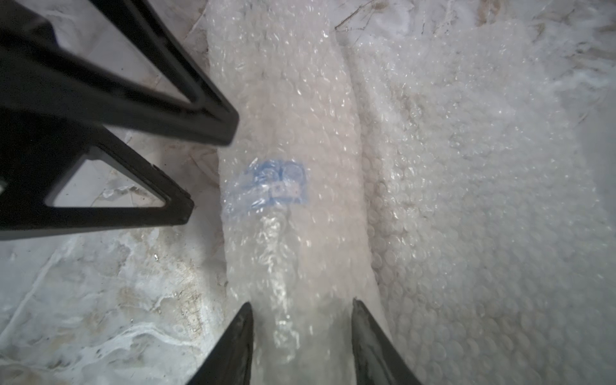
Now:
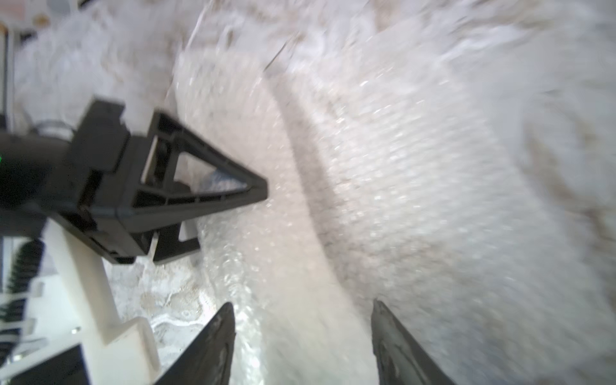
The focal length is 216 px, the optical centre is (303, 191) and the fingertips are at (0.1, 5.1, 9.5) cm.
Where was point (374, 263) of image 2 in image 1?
[431, 320]
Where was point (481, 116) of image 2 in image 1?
[587, 168]
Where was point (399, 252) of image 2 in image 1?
[463, 313]
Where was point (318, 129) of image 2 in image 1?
[383, 129]
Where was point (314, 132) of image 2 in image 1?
[377, 131]
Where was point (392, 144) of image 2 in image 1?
[474, 173]
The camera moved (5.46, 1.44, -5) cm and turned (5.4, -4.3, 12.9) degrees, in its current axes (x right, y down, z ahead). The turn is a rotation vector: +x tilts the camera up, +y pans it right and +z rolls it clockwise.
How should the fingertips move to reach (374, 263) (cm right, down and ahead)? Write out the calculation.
Match in image 1: (431, 320)
Lens distortion: small
With the camera's turn undone = (431, 320) rotated by (-5.4, 4.3, -12.9) degrees = (494, 319)
Parallax in x = 494 - 374 = 120 px
Pixels from centre = 494 - 303 = 191 px
Depth = (focal length * move right - pixels from centre * move ahead) / parallax = (216 * 5.46 - 191 * (-5)) / 120 = (1179.36 - (-955)) / 120 = 2134.36 / 120 = 17.8 cm
Right of the camera ≈ 5.9 cm
Down from the camera ≈ 5.6 cm
From the fingertips = (right, down, depth) - fingertips = (5.9, 5.6, 17.8) - (0.1, 5.1, 9.5) = (5.8, 0.5, 8.3) cm
Is that point where the fingertips would close? no
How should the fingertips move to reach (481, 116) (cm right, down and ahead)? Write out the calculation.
Match in image 1: (587, 168)
Lens distortion: small
With the camera's turn undone = (587, 168) rotated by (-5.4, 4.3, -12.9) degrees = (618, 117)
Parallax in x = 618 - 481 = 137 px
Pixels from centre = 618 - 303 = 315 px
Depth = (focal length * move right - pixels from centre * move ahead) / parallax = (216 * 5.46 - 315 * (-5)) / 137 = (1179.36 - (-1575)) / 137 = 2754.36 / 137 = 20.1 cm
Right of the camera ≈ 16.7 cm
Down from the camera ≈ -6.5 cm
From the fingertips = (right, down, depth) - fingertips = (16.7, -6.5, 20.1) - (0.1, 5.1, 9.5) = (16.6, -11.6, 10.6) cm
Is that point where the fingertips would close? no
